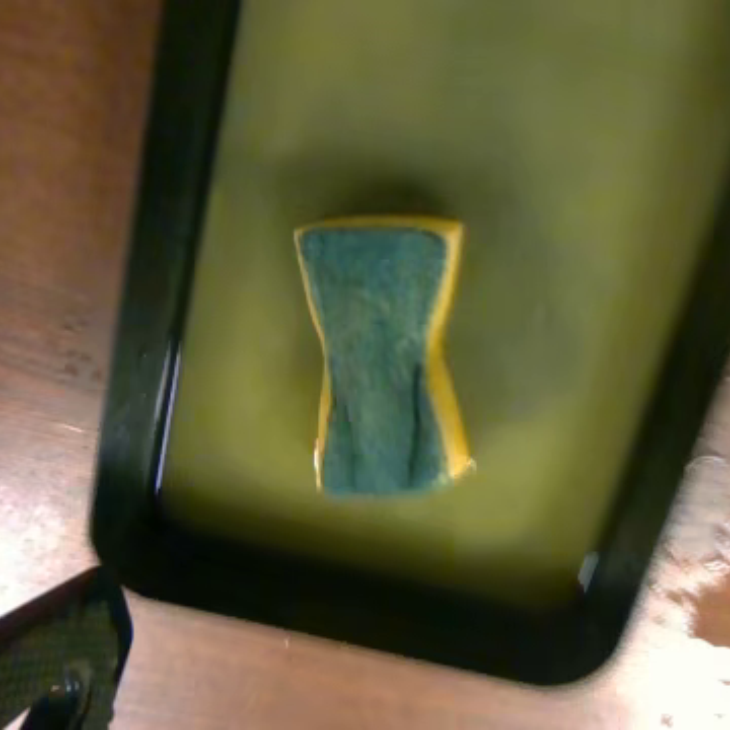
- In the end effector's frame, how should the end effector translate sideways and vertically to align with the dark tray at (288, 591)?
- left: 6.4 cm, then down: 11.6 cm
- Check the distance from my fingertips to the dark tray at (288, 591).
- about 17.8 cm
